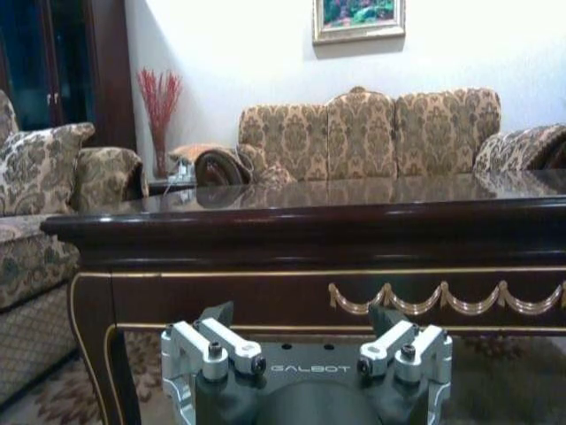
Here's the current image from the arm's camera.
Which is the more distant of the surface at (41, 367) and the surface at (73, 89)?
The surface at (73, 89).
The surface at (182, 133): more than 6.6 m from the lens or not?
No.
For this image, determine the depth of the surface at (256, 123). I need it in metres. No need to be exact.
2.4 m.
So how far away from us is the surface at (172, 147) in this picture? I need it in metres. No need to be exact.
2.9 m.
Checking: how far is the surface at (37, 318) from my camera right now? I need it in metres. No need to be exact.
1.0 m.
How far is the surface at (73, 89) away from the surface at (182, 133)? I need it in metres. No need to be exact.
0.9 m.
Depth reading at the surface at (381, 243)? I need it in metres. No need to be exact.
0.6 m.
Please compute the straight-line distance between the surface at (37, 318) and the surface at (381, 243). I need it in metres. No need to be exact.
1.2 m.
